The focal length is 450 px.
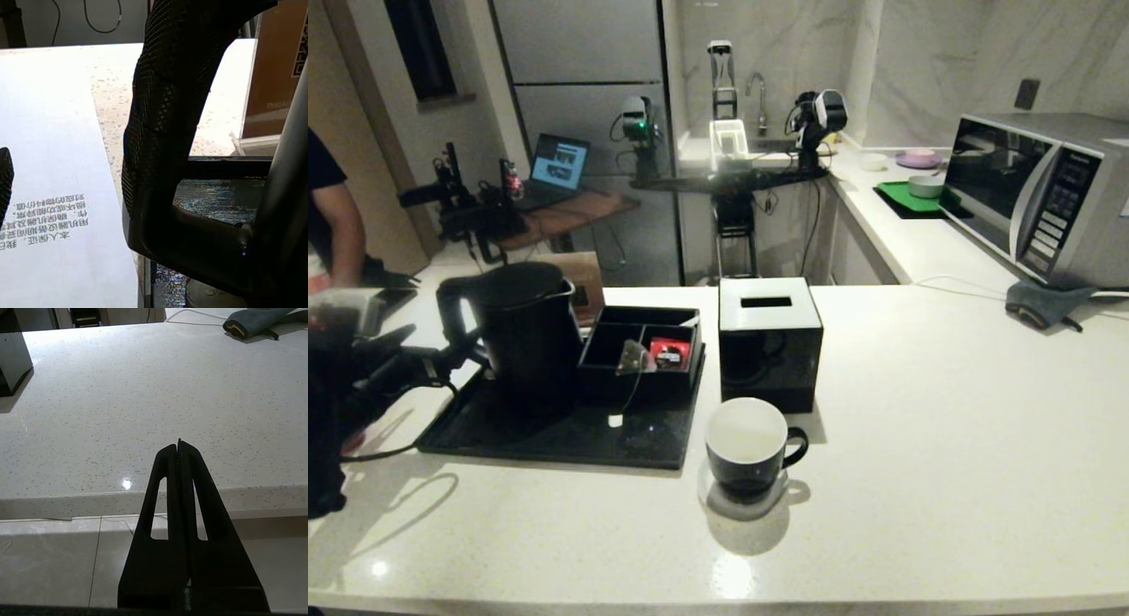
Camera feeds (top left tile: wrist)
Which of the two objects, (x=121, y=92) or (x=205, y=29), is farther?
(x=121, y=92)

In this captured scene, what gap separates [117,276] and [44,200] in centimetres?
7.5

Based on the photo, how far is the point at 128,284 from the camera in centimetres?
23.6

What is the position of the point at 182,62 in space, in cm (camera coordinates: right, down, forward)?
(0.8, -2.5, 12.4)

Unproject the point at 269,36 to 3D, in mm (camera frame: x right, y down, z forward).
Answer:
(70, -72, 281)

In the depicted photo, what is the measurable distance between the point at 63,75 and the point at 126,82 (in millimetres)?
58

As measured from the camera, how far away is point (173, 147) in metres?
0.141

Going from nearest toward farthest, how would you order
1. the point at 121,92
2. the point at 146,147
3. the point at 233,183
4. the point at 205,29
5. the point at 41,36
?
the point at 205,29
the point at 146,147
the point at 233,183
the point at 121,92
the point at 41,36

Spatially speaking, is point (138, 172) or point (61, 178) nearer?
point (138, 172)

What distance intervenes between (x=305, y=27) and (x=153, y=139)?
0.188 meters

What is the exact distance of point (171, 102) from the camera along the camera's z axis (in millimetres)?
132

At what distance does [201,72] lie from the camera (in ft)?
0.415

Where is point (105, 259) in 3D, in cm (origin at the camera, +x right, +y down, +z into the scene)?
(-2.7, 5.9, 24.7)

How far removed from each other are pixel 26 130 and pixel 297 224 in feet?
0.784

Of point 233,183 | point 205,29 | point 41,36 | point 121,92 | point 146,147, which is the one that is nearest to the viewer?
point 205,29

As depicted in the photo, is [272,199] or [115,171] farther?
[115,171]

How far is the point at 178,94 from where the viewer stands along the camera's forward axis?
0.427ft

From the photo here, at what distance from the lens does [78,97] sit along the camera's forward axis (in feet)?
1.237

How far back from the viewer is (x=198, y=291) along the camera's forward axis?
0.219 metres

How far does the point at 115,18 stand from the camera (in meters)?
1.700

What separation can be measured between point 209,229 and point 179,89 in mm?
69

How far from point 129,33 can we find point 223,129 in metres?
1.465

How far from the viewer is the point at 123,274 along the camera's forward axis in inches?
9.47
